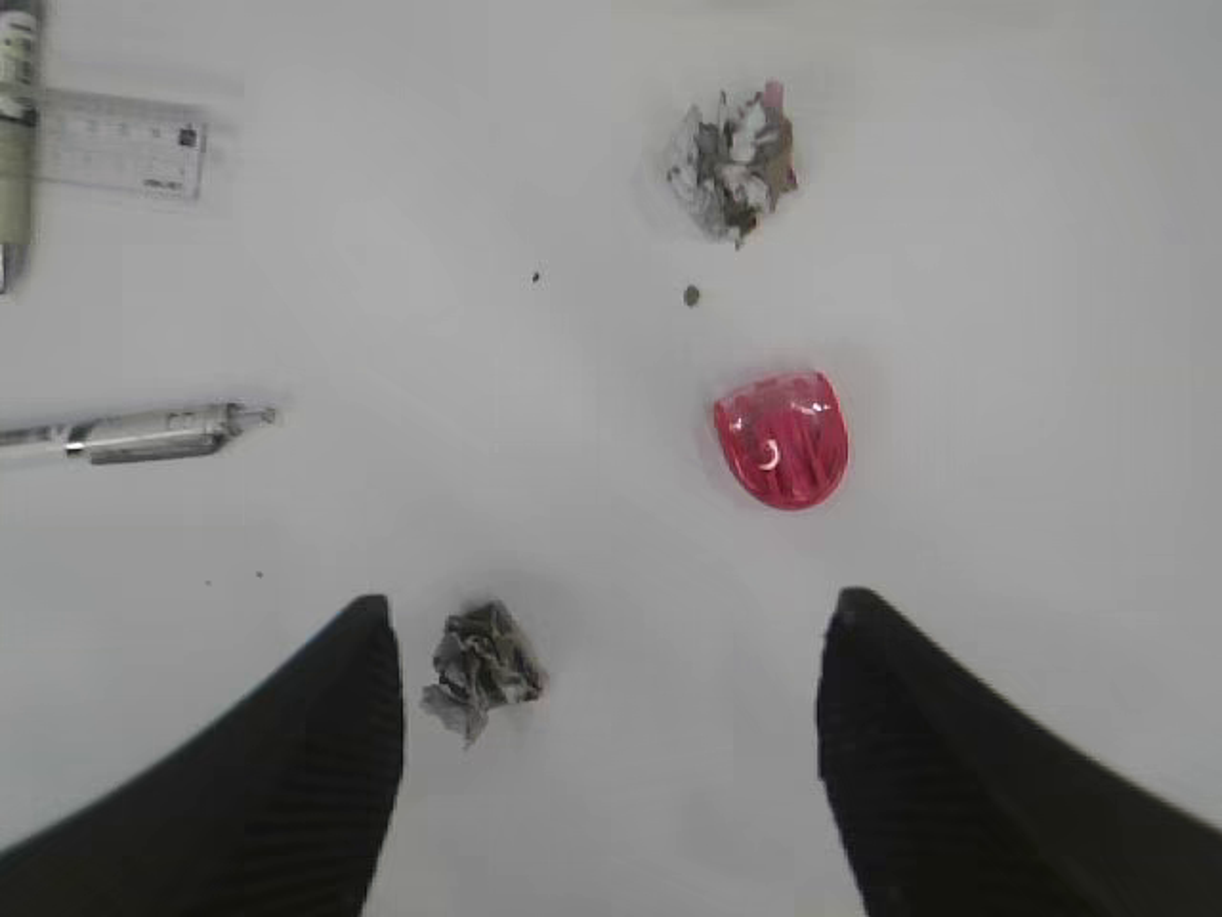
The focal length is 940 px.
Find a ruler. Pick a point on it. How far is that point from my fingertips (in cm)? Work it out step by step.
Where the fingertips would meet: pixel (606, 618), depth ≈ 12.1 cm
Ruler: pixel (100, 142), depth ≈ 29.9 cm
Forward = object depth − fingertip depth = 29.9 − 12.1 = 17.8 cm
Right of the fingertips ≈ -16.2 cm
Down from the fingertips ≈ -11.4 cm
Straight-line distance = √(forward² + right² + down²) = √(17.8² + (-16.2)² + (-11.4)²) = 26.6 cm
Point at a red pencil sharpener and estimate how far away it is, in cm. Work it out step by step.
Pixel: (783, 430)
Edge pixels: (765, 380), (807, 507)
Size in pixels = √((807 − 765)² + (507 − 380)²) = 134 px
Actual size ≈ 4.0 cm
Distance from the camera = focal length × actual size ÷ size in pixels = 940 × 4.0 ÷ 134 = 28.1 cm
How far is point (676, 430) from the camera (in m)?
0.299
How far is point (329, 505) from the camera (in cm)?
30.4
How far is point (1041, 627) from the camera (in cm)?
29.7
